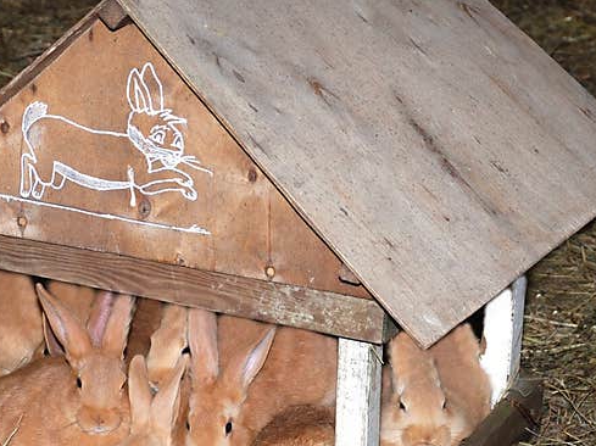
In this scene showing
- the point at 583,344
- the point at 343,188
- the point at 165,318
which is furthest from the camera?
the point at 583,344

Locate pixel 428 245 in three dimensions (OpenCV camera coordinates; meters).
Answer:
(0.27, 0.05, 3.19)

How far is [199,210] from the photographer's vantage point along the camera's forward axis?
10.6 ft

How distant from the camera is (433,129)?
138 inches

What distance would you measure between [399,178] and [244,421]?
3.13ft

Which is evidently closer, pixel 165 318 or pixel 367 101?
pixel 367 101

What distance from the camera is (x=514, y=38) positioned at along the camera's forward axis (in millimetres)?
4159

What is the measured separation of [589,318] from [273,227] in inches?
87.2

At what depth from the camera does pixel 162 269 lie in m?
3.33

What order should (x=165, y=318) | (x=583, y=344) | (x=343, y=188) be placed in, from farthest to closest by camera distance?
(x=583, y=344), (x=165, y=318), (x=343, y=188)

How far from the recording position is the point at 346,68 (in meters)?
3.50

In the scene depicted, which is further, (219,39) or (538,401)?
(538,401)

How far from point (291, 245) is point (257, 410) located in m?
0.94

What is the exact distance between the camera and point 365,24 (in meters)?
3.69

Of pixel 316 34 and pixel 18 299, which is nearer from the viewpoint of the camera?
pixel 316 34

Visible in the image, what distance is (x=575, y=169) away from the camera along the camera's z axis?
3815 mm

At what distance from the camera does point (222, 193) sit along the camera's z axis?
3.20 metres

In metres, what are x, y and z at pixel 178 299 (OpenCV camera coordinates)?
(-0.26, 0.17, 3.35)

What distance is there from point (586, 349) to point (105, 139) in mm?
2211

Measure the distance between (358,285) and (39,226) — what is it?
76 cm

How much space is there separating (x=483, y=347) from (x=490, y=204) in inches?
39.4

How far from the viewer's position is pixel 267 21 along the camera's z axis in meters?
3.45

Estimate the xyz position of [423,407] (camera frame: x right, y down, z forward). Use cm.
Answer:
(32, 47, 392)
